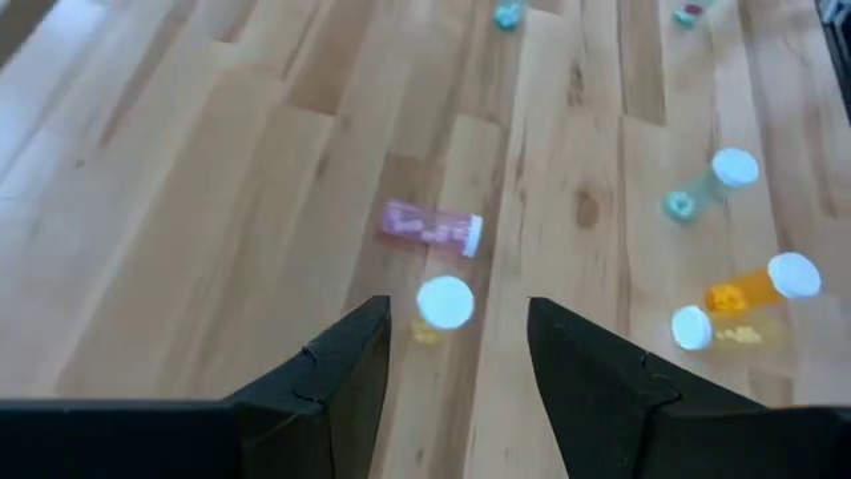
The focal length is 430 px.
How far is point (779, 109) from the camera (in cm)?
39.3
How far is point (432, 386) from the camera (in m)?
0.257
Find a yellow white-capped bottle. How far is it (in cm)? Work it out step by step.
Location: (444, 304)
Edges: (418, 309), (474, 309)
Size in pixels = 474 - 418 = 56 px
Actual size ≈ 2.7 cm
Distance = focal length * actual size / size in pixels = 430 * 2.7 / 56 = 20.7 cm
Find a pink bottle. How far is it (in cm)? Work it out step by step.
Location: (428, 226)
Edges: (381, 213), (481, 238)
Size in pixels = sqrt((481 - 381)^2 + (238 - 213)^2) = 103 px
Actual size ≈ 6.8 cm
Distance = focal length * actual size / size in pixels = 430 * 6.8 / 103 = 28.4 cm
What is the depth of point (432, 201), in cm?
30.3
